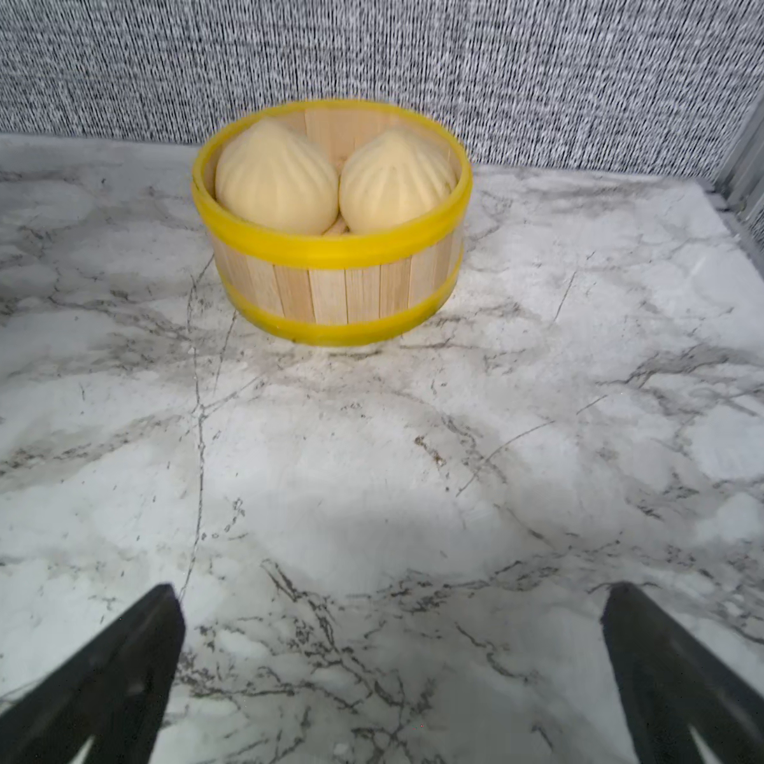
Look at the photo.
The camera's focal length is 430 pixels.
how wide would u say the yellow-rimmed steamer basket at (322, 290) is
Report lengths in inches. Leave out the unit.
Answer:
5
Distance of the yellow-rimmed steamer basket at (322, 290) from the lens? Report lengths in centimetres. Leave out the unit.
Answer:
22
